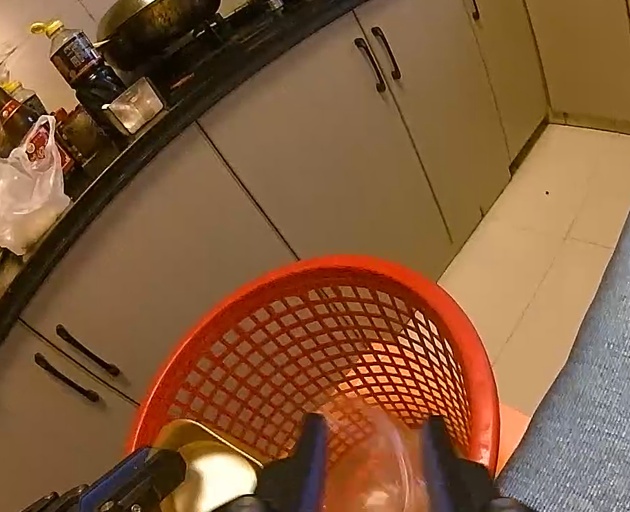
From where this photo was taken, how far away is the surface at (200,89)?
598 millimetres
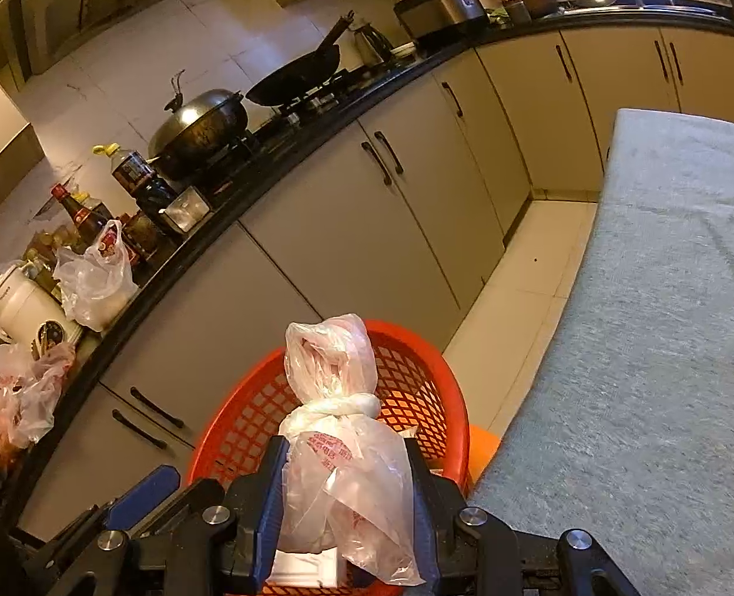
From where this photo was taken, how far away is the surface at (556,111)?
1094 millimetres
